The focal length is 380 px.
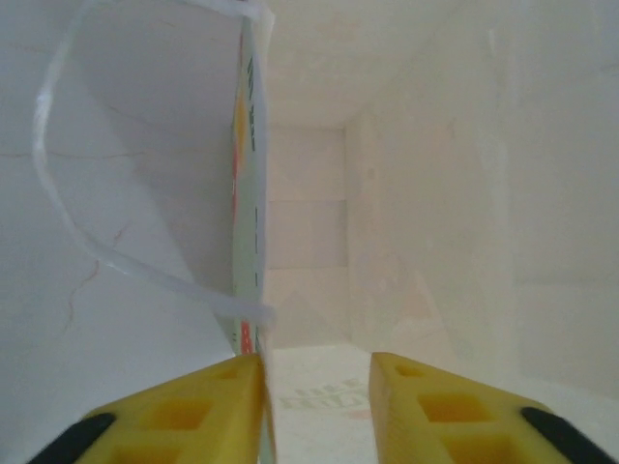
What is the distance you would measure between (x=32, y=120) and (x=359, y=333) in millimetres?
333

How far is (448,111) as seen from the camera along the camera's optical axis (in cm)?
21.1

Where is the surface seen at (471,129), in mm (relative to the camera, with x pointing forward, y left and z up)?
(192, -82, 52)

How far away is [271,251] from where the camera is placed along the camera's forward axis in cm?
34.9

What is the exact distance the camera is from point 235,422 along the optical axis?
0.208 ft

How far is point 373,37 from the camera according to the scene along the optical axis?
0.746ft

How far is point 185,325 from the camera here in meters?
0.325

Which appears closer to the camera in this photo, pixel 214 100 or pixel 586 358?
pixel 586 358

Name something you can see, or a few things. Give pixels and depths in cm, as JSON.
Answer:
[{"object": "white paper bag", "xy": [435, 193], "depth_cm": 22.7}]

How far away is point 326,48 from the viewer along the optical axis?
240 millimetres

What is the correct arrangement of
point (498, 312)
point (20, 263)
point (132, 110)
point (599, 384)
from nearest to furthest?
1. point (599, 384)
2. point (498, 312)
3. point (20, 263)
4. point (132, 110)

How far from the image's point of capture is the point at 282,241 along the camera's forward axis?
1.158 feet

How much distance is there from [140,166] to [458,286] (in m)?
0.271

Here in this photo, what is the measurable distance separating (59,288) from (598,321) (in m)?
0.347

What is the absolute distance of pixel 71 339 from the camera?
0.302 m

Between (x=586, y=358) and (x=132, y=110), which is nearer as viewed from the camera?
(x=586, y=358)

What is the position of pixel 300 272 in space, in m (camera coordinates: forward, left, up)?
(0.355, 0.009, -0.038)

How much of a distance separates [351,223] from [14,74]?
31.2 cm
